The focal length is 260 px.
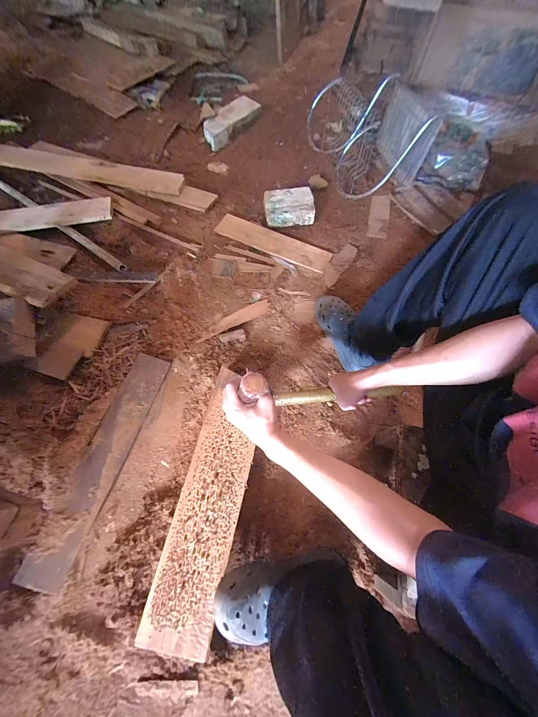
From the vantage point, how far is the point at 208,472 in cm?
52.9

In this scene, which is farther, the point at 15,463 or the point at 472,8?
the point at 472,8

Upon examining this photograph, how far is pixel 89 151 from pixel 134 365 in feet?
3.47

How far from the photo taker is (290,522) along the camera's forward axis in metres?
0.56

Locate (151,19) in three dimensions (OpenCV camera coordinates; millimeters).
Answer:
(-790, -2272, 1732)

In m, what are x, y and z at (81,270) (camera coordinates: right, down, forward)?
(-0.577, -0.272, 0.796)

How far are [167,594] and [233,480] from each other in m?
0.21

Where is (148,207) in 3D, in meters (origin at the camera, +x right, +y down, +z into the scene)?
(-0.437, -0.547, 0.937)

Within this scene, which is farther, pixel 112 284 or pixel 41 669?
pixel 112 284

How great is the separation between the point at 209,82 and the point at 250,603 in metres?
2.27

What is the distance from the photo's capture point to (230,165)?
1133 mm

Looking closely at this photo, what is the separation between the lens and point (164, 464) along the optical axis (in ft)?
1.94

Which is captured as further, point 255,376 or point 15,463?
point 15,463

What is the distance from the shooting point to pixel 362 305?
0.82 meters

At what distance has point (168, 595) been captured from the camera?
1.468 ft

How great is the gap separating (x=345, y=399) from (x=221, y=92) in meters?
1.97

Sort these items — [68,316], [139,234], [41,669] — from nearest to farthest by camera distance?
1. [41,669]
2. [68,316]
3. [139,234]

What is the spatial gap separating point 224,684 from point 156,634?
15.3cm

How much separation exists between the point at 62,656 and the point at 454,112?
221.9cm

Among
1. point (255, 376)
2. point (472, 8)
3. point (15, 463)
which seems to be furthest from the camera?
point (472, 8)

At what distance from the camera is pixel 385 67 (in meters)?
1.84

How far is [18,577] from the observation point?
1.528 feet

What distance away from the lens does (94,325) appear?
2.403ft
